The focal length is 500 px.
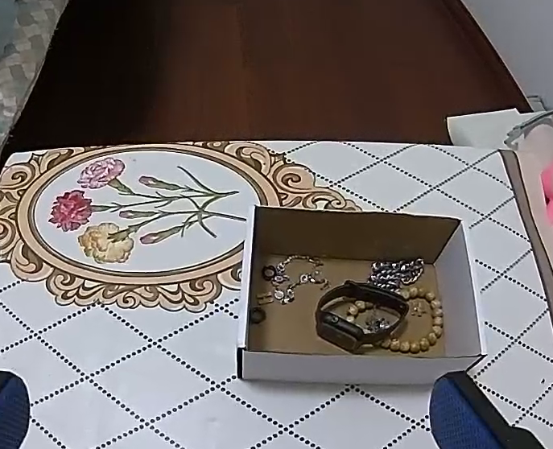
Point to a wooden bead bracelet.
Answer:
(424, 329)

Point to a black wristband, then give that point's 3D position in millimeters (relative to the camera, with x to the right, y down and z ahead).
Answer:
[357, 317], at (69, 78, 409)

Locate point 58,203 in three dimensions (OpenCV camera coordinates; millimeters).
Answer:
(-215, -22, 457)

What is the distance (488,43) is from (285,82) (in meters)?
0.635

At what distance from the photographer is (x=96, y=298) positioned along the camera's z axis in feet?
1.323

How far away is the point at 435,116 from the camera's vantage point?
4.011 feet

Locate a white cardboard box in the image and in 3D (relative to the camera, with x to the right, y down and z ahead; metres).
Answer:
[356,365], at (0.057, 0.098, 0.334)

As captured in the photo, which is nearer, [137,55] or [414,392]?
[414,392]

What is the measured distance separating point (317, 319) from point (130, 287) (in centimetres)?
16.2

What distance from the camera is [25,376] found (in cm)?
35.7

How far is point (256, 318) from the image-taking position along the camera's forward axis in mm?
402

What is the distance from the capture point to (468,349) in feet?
1.153

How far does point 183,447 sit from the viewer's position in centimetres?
34.0

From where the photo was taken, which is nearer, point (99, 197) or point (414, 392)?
point (414, 392)

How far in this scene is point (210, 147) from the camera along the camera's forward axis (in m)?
0.507

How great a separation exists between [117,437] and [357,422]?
18.6 cm

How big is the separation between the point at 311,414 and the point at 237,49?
3.776 feet

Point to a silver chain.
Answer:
(396, 270)

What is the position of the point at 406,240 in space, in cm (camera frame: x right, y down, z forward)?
(11.2, 1.3, 41.3)

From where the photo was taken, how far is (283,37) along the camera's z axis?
135.9cm

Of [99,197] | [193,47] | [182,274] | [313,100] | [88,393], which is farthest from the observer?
[193,47]
